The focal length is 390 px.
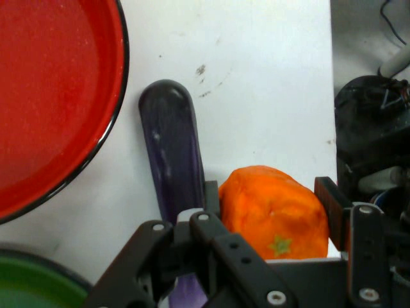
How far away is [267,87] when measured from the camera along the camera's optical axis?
0.29 m

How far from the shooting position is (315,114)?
0.29m

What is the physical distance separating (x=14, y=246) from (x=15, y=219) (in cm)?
1.7

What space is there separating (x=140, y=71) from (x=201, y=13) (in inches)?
2.56

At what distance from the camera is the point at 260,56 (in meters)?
0.29

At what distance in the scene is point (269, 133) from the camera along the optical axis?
0.28 metres

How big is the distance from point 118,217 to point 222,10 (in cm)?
17.2

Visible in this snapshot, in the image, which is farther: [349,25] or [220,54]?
[349,25]

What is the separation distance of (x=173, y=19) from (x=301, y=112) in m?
0.12

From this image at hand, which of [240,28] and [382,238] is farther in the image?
[240,28]

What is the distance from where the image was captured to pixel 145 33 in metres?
0.29

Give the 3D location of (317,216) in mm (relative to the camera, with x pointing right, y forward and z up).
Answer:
(48, 169, -27)

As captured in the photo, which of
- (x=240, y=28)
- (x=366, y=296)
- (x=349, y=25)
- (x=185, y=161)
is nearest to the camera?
(x=366, y=296)

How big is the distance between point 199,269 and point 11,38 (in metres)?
0.23

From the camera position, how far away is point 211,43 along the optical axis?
291 millimetres

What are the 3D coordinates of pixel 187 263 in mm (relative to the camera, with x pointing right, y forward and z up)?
(-6, 143, -40)

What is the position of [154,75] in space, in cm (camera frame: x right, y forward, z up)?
(-3.8, 28.4, 5.7)

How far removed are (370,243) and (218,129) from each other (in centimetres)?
17.4

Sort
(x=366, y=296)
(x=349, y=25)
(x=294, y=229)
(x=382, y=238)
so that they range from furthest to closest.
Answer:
(x=349, y=25), (x=294, y=229), (x=382, y=238), (x=366, y=296)

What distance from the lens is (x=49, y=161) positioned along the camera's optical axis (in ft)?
0.87

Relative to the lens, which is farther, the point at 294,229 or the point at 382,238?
the point at 294,229

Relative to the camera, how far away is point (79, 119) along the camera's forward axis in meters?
0.27

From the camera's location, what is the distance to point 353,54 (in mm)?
1052
